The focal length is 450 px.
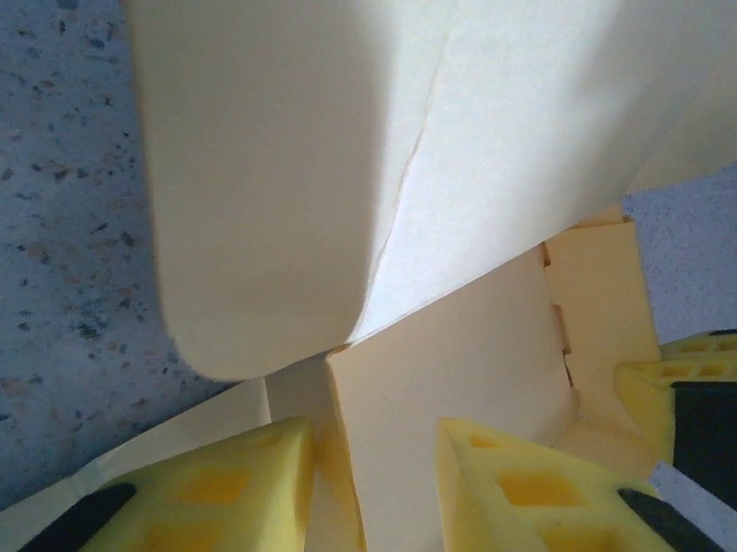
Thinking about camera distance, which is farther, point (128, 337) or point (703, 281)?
point (703, 281)

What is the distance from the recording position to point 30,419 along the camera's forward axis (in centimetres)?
9.3

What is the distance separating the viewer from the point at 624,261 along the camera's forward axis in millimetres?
177

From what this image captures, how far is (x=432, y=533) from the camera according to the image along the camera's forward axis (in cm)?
15.8

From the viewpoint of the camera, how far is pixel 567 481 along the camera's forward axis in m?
0.07

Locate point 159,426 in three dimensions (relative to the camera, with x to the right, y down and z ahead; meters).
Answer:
(-0.051, 0.036, 0.108)

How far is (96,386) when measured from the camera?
0.10 meters

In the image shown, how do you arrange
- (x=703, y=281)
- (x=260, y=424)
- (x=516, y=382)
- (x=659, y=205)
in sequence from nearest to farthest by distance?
(x=260, y=424), (x=516, y=382), (x=659, y=205), (x=703, y=281)

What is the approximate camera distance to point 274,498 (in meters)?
0.06

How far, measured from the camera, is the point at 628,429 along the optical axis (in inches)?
7.86

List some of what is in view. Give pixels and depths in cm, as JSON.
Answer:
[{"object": "upright panel", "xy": [460, 367], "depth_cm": 16.8}]

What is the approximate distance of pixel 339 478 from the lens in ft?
0.29

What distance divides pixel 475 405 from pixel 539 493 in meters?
0.11

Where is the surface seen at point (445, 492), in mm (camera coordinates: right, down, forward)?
(15, 41, 85)

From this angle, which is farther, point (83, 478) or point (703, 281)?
point (703, 281)

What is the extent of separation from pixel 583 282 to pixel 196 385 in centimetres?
16.0

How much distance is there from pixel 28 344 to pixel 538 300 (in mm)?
183

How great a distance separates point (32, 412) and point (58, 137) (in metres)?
0.06
